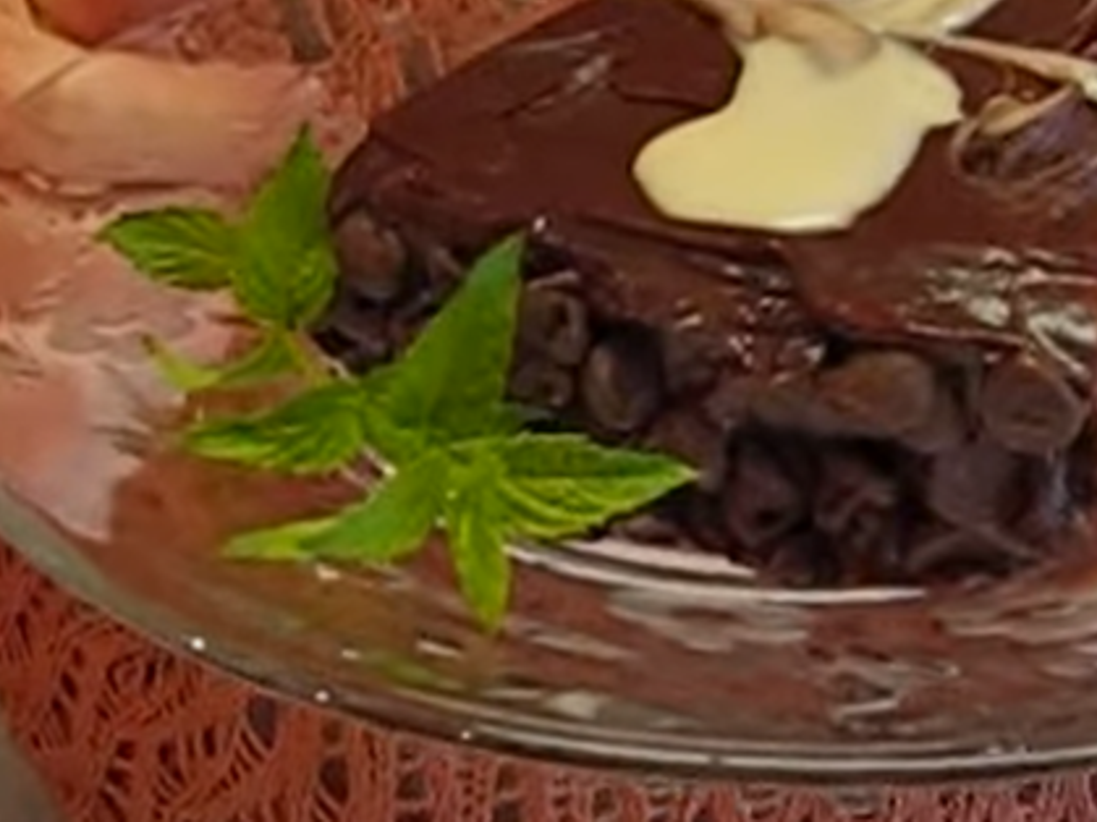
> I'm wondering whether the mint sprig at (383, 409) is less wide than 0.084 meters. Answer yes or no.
Yes
